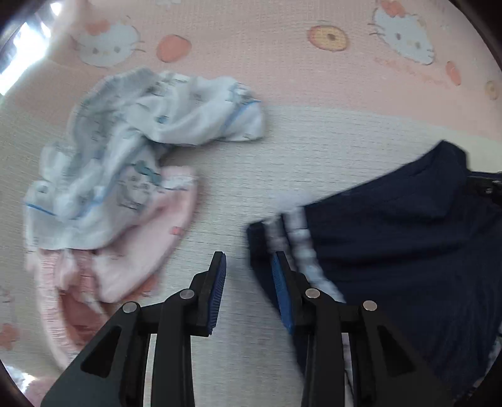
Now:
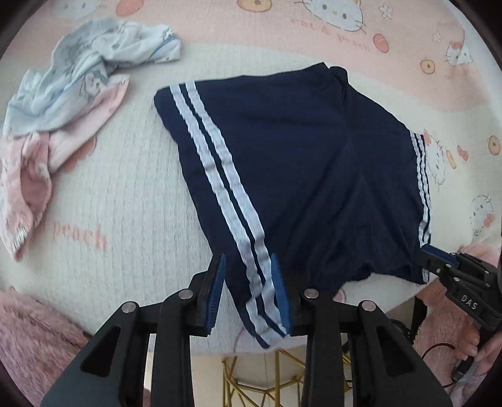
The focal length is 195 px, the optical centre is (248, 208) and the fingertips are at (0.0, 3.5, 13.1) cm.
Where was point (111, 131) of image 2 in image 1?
[180, 266]
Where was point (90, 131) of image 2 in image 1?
[150, 264]
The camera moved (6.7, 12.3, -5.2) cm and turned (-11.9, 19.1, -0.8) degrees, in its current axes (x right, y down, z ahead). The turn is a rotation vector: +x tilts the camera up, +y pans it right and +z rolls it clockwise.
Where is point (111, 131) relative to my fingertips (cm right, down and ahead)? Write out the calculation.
Same point in image 1: (180, 266)
Lens distortion: too large to triangulate
Depth: about 20.3 cm
Right of the camera: about -18.9 cm
Down from the camera: about -10.6 cm
Offset = (right, down, depth) - fingertips = (-18.9, -10.6, 20.3) - (0.0, 3.5, 13.1) = (-18.9, -14.1, 7.2) cm
Between the fingers? no
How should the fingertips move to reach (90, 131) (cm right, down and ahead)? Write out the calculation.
Same point in image 1: (150, 264)
Lens distortion: too large to triangulate
Depth: about 18.7 cm
Right of the camera: about -22.0 cm
Down from the camera: about -10.6 cm
Offset = (right, down, depth) - fingertips = (-22.0, -10.6, 18.7) - (0.0, 3.5, 13.1) = (-22.0, -14.1, 5.6) cm
Between the fingers? no
